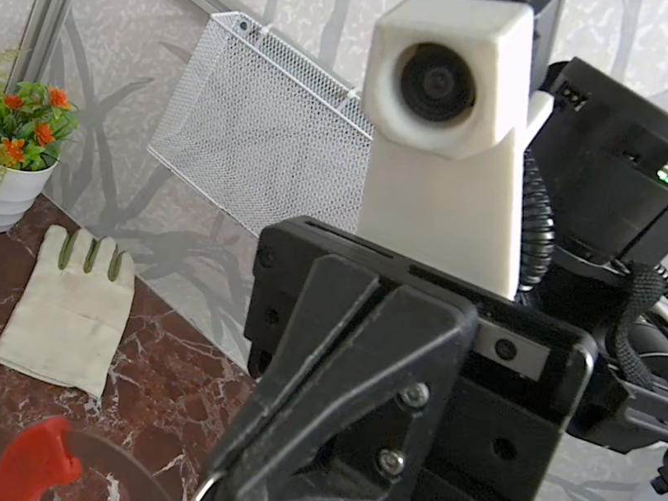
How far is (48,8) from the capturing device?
70.3 centimetres

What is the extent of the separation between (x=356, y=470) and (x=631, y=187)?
0.142 meters

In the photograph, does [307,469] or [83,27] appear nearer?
[307,469]

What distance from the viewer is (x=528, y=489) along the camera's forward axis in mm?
173

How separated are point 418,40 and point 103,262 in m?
0.679

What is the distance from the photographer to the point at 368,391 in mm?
141

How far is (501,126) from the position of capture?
14.2cm

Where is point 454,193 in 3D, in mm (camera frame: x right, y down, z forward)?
(31, -16, 170)

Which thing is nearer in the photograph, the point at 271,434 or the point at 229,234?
the point at 271,434

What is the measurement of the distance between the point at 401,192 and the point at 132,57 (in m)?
0.682

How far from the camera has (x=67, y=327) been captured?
24.35 inches

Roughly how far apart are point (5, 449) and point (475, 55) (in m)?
0.540

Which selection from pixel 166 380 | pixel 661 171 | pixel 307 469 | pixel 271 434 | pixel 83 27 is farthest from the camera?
pixel 83 27

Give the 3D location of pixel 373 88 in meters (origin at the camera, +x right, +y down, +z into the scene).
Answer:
(0.008, -0.040, 0.148)

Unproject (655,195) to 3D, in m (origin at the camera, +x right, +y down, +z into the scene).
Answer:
(0.111, -0.020, 0.234)

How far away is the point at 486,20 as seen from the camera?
134mm

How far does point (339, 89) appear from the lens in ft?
2.244

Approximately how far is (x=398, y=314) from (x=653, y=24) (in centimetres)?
60.7

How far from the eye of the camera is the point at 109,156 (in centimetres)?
79.3

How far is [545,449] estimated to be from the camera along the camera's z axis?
0.554 feet

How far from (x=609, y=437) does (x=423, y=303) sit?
16.0 centimetres

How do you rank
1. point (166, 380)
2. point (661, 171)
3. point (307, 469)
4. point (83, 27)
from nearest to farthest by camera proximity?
point (307, 469) → point (661, 171) → point (166, 380) → point (83, 27)

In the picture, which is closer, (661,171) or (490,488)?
(490,488)
